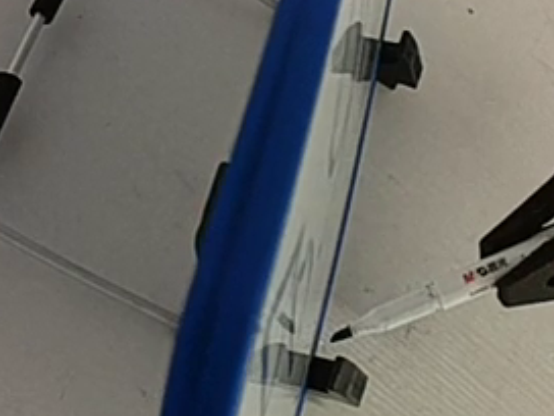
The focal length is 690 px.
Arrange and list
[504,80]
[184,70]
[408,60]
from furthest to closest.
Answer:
1. [504,80]
2. [408,60]
3. [184,70]

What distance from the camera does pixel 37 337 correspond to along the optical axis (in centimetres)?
23.5

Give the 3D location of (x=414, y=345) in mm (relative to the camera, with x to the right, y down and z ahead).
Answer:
(62, 62, 307)

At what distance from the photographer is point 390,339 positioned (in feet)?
0.992

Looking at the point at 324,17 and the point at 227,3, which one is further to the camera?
the point at 227,3

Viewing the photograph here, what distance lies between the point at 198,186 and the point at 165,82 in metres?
0.047

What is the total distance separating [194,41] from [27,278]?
0.128 m

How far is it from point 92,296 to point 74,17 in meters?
0.117

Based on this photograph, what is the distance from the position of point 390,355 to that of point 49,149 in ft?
0.553

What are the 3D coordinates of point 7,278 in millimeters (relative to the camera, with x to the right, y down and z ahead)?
(-97, 26, 236)

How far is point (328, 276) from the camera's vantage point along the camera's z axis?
0.297 metres

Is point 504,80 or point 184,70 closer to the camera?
point 184,70

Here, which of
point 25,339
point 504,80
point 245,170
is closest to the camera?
point 245,170

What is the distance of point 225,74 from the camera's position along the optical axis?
302 millimetres

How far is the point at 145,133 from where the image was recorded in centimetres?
27.6

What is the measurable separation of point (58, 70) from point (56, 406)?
0.132 metres

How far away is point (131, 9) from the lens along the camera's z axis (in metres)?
0.290

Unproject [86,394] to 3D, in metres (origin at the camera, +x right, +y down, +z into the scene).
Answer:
(-0.068, 0.068, 0.238)

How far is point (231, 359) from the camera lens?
56mm

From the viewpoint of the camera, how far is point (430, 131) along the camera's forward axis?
13.73 inches

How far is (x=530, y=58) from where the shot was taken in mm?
407

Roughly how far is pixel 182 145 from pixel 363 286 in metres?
0.100

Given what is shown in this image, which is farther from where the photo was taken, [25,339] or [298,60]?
[25,339]
